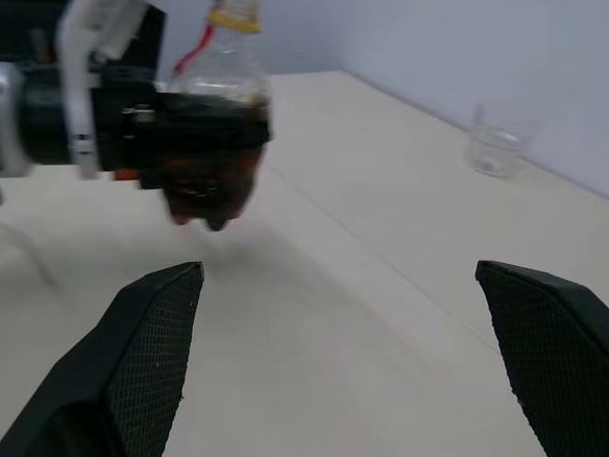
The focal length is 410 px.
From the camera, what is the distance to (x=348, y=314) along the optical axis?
1.038 feet

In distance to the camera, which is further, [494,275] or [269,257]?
[269,257]

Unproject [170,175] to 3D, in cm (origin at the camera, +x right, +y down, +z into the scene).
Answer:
(-7.6, -3.0, 23.4)

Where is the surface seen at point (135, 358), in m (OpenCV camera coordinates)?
(-0.027, 0.020, 0.064)

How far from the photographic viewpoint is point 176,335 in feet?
0.272

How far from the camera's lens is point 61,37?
19.0 cm

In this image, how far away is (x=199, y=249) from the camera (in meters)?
0.342

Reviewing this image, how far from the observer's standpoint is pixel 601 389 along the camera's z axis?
0.063 m

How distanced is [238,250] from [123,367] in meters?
0.294

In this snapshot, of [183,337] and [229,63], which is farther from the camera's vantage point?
[229,63]

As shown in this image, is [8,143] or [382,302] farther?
[382,302]

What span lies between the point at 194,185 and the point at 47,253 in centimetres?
15.9

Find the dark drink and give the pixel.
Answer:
(212, 168)

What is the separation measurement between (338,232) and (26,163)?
262mm

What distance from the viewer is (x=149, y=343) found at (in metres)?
0.070

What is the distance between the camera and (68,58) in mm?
195

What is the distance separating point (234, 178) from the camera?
0.245m

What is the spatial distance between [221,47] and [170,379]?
203 millimetres
